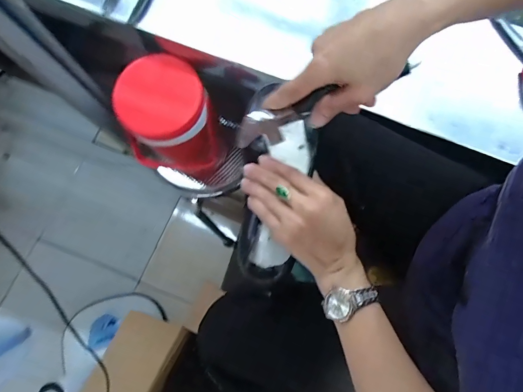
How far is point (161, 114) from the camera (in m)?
0.580
